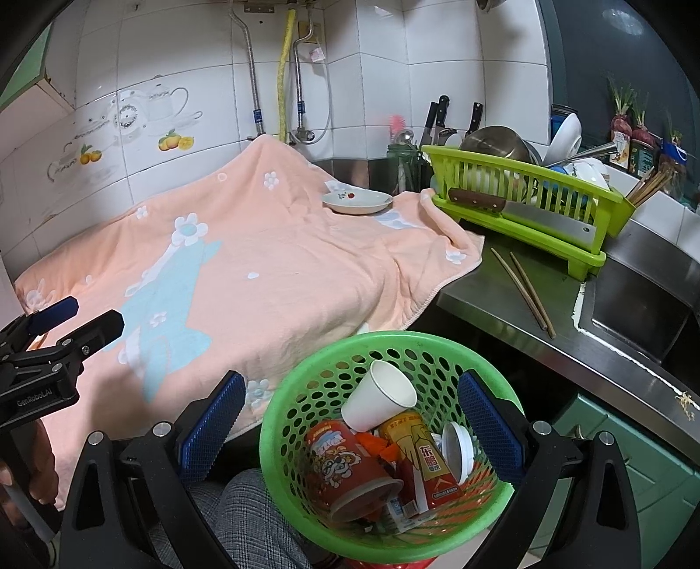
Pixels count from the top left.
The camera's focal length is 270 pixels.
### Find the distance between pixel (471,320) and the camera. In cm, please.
34.0

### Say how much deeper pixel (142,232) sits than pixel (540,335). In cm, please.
23.8

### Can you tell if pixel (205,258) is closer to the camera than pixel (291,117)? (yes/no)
Yes.

